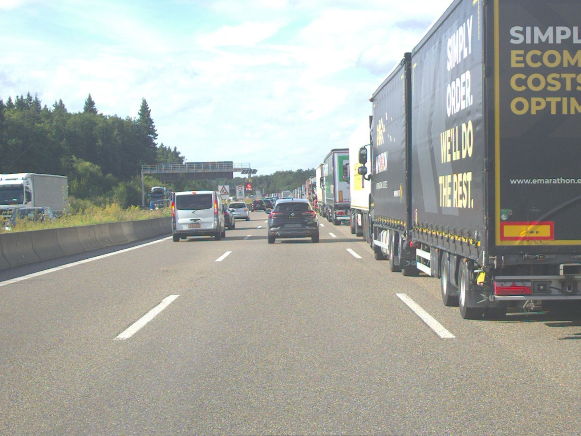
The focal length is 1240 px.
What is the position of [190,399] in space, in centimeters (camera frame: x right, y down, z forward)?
(-77, 138, 957)

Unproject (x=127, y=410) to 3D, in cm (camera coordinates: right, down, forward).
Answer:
(-119, 140, 913)

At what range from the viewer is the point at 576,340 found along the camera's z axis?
517 inches

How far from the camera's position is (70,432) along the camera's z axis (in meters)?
8.29

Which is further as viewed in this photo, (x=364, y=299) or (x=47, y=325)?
(x=364, y=299)

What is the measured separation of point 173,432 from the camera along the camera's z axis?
8.27 m

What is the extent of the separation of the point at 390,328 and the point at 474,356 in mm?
2604

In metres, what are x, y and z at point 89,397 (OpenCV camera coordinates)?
(-1.57, 1.39, 9.75)

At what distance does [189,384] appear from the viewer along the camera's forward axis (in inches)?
405

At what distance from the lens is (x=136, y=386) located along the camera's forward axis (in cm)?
1029

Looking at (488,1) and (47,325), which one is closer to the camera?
(488,1)

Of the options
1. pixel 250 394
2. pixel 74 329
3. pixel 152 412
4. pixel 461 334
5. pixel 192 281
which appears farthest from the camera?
pixel 192 281

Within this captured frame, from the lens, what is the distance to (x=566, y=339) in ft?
43.6

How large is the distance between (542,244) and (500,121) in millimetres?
1346

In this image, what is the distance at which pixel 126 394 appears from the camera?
996 cm

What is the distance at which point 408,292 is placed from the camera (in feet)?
64.9

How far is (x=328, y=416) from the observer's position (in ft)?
29.0

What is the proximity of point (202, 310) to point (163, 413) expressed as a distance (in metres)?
8.19

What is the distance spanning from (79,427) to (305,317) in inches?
301

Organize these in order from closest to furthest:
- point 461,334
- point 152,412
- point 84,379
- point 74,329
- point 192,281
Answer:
1. point 152,412
2. point 84,379
3. point 461,334
4. point 74,329
5. point 192,281

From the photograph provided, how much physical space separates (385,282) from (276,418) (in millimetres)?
13243

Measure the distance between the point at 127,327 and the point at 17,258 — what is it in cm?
1523
